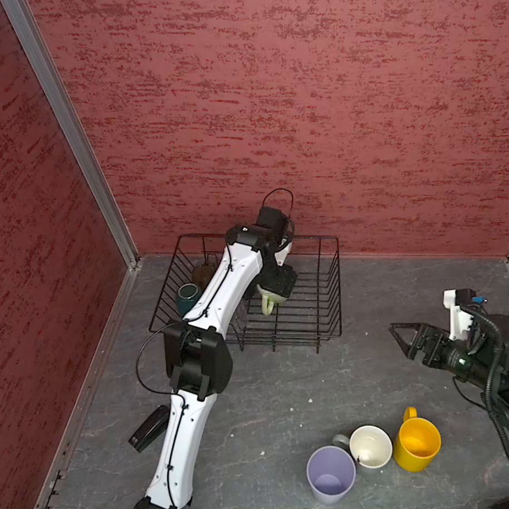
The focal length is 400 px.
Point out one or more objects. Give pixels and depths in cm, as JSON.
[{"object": "yellow mug", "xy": [417, 442], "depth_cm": 86.4}, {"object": "grey mug cream inside", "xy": [372, 445], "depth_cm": 85.9}, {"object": "lavender cup", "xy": [330, 473], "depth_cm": 83.1}]
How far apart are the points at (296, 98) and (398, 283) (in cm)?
57.1
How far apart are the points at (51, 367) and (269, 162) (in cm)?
69.2
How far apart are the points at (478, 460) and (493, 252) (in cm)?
67.8
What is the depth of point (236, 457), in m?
0.859
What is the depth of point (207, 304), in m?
0.647
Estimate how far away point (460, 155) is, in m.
1.003
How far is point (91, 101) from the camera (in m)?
0.906
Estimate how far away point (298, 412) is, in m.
0.925
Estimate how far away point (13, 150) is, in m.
0.771
